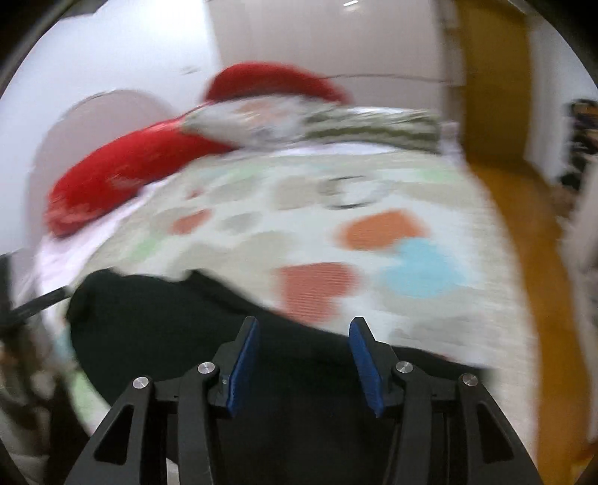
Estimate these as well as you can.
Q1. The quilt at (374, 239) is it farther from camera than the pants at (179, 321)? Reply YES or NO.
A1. YES

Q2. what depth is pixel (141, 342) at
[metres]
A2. 0.194 metres

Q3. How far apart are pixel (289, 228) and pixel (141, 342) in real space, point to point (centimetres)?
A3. 25.6 centimetres

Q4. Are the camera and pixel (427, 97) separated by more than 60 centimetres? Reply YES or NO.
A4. YES

